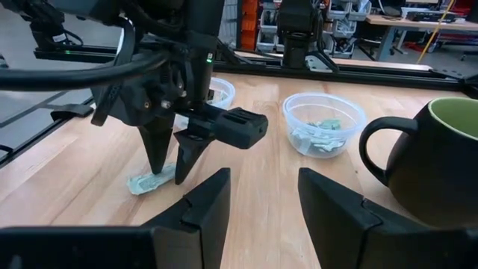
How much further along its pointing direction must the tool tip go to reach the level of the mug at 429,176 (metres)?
The approach depth from the fingertips to the mug at 429,176 is about 0.083 metres.
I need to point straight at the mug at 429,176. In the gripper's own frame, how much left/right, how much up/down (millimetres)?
The alignment correction needed for the mug at 429,176 in the gripper's own frame is 150 millimetres to the right and 48 millimetres down.
